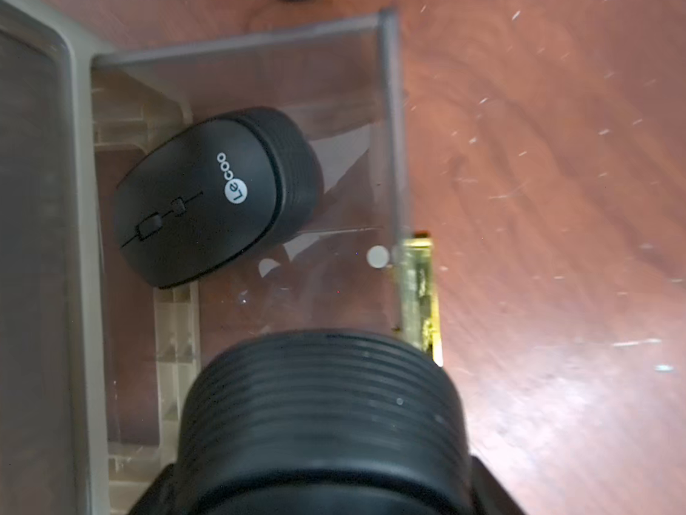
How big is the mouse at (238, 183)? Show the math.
Physical size ≈ 10.1 cm
Endpoints: (114, 236), (312, 152)
Apparent size = sqrt((312 - 114)^2 + (236 - 152)^2) = 215 px
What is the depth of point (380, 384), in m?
0.076
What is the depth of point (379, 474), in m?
0.066
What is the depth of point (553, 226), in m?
0.195
